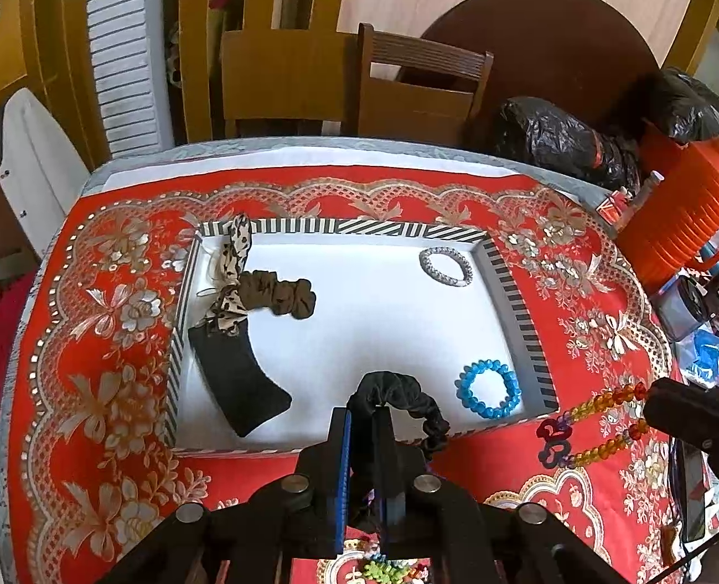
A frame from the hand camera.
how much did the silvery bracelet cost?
i can't tell its price from the photo.
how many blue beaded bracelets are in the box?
there's one blue beaded bracelet in the box.
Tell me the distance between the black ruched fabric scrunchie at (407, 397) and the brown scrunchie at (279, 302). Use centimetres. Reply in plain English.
20.4 cm
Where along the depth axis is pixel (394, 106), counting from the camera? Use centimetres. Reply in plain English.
About 81.5 cm.
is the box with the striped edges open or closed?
it's open, with no lid on it.
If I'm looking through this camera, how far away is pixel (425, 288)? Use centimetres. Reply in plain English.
Somewhere near 36.1 cm.
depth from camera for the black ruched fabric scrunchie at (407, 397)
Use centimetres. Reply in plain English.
12.1 cm or so.
